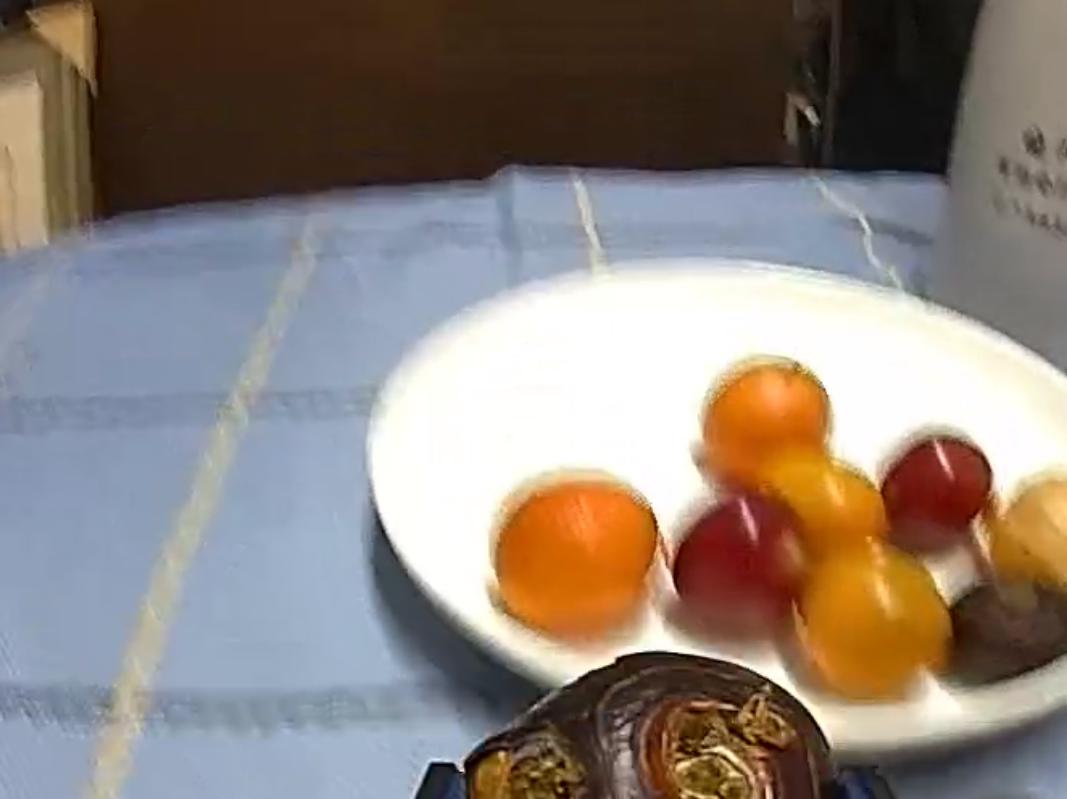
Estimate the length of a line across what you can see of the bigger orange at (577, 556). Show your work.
Actual size ≈ 4.2 cm
Edges: (494, 556), (655, 556)
Apparent size = 655 - 494 = 161 px
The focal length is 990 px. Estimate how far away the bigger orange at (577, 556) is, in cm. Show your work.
Distance = focal length · actual size / apparent size = 990 · 4.2 / 161 = 25.8 cm
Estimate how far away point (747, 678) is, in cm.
12.2
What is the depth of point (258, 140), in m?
1.015
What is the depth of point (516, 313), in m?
0.376
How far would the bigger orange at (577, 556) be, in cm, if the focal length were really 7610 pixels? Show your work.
Distance = focal length · actual size / apparent size = 7610 · 4.2 / 161 = 198.5 cm
